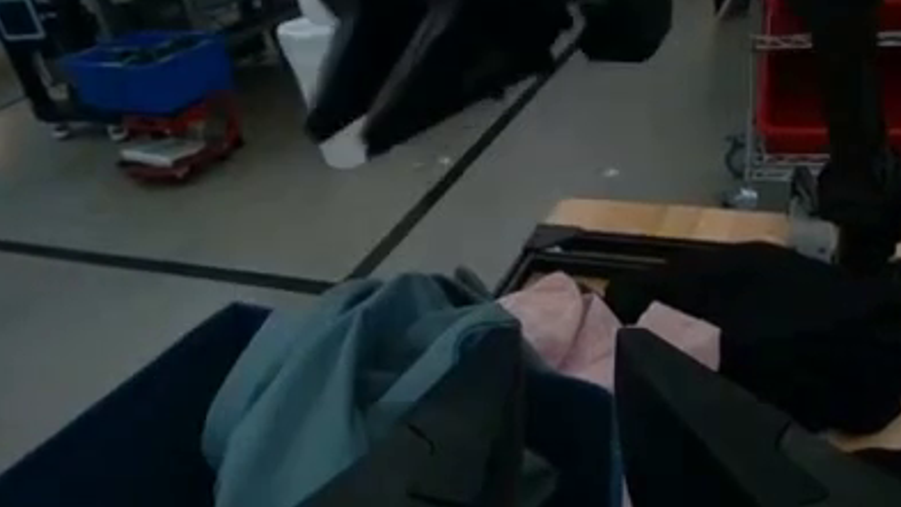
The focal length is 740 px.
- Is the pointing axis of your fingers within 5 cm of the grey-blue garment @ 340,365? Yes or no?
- no
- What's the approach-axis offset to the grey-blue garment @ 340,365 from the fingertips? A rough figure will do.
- roughly 5 in
